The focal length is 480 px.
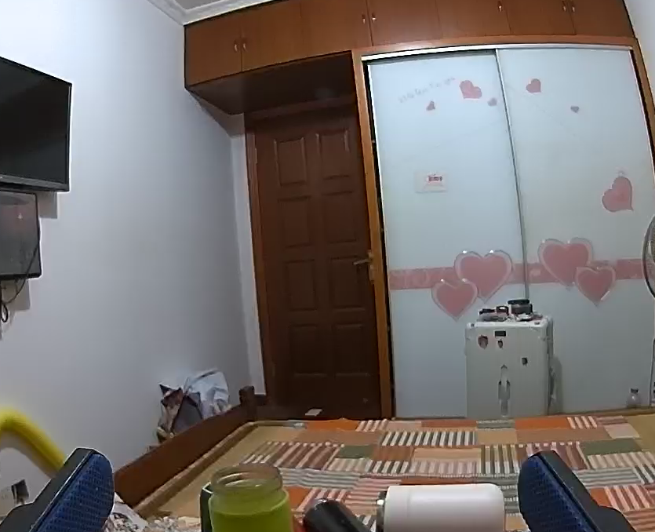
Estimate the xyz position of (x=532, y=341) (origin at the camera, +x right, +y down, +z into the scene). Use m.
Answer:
(0.840, 0.292, 1.847)

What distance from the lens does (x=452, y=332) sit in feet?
7.643

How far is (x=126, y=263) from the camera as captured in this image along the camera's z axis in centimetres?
203.9

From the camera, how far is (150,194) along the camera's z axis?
7.467 ft

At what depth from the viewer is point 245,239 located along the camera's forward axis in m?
3.251

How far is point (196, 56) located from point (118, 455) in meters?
2.229

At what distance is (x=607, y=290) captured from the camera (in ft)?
6.919

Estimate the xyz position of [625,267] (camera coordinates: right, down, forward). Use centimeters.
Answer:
(147.5, -3.4, 208.4)

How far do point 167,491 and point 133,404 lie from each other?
100.2cm

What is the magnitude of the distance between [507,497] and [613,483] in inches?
10.51

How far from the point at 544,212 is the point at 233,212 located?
196.7cm

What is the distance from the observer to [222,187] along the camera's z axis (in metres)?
3.082

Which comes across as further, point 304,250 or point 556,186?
point 304,250

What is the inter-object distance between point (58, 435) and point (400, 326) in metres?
1.653

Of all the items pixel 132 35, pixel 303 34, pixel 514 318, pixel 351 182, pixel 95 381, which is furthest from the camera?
pixel 351 182

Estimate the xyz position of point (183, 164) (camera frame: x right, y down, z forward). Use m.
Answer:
(-0.798, -0.584, 2.616)

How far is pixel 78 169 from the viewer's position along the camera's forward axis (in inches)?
69.11

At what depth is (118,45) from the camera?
201.8 cm

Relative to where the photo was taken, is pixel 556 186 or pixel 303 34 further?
pixel 303 34

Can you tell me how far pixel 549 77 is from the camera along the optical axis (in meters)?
2.177

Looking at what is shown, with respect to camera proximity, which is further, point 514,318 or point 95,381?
point 514,318

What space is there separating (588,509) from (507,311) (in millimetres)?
2095

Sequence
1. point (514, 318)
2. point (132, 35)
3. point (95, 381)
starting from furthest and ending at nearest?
point (132, 35) > point (514, 318) > point (95, 381)
